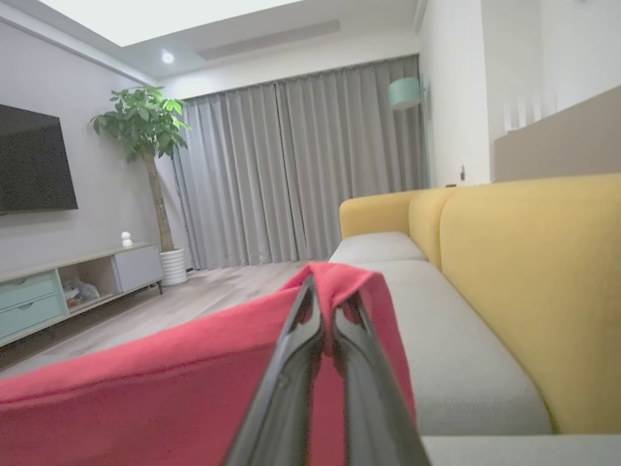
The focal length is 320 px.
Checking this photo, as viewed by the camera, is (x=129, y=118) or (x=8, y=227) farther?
(x=129, y=118)

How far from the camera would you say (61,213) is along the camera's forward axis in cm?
252.0

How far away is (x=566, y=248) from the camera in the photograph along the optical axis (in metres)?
0.485

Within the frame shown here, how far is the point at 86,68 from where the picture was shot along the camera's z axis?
9.707ft

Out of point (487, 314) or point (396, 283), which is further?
point (396, 283)

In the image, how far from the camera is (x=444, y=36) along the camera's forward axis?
91.09 inches

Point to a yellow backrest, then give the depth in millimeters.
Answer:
[590, 290], 435 millimeters

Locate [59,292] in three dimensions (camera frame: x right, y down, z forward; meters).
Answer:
(-1.615, 0.383, 2.068)

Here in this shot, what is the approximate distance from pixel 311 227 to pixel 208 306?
1714 mm

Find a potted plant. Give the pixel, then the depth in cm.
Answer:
(147, 129), 308.1 cm

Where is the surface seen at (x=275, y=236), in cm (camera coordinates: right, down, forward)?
(-41.4, 4.9, 387.6)

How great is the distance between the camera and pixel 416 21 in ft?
10.391

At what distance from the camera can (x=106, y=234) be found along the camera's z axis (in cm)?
290.8

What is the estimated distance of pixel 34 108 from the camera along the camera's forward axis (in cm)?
244.5

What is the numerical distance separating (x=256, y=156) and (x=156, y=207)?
123.3 centimetres

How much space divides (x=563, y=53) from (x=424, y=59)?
205.4cm

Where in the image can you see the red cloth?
(169, 382)

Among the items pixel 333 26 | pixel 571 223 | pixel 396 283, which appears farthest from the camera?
pixel 333 26

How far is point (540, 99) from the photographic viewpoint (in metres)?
1.473

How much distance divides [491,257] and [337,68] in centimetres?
331.1
